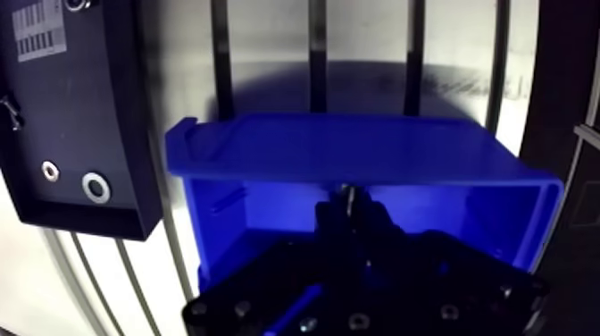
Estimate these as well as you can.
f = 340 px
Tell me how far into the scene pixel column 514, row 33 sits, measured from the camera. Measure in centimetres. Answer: 14.4
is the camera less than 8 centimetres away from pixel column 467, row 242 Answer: No.
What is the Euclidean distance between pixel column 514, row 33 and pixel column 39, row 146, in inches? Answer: 12.3
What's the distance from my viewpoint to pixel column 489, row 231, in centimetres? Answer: 15.4
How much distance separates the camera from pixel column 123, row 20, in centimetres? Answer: 15.0
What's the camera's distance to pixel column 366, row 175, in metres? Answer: 0.110
